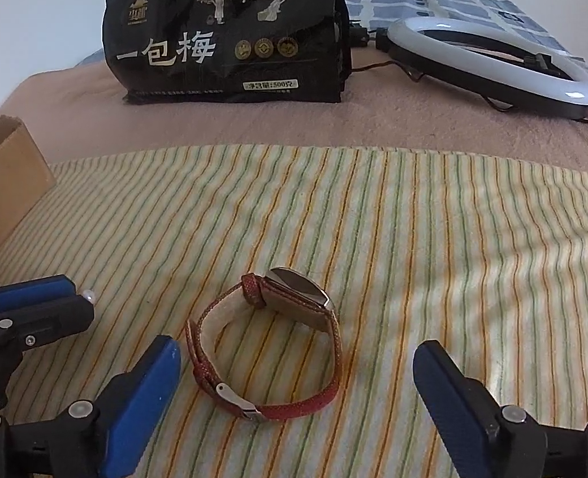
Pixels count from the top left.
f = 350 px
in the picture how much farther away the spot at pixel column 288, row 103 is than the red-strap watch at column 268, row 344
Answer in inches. 5.4
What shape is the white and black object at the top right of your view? A ring
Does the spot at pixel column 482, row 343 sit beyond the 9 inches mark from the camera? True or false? false
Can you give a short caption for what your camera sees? Red-strapped watch on a striped cloth
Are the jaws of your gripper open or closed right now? Open
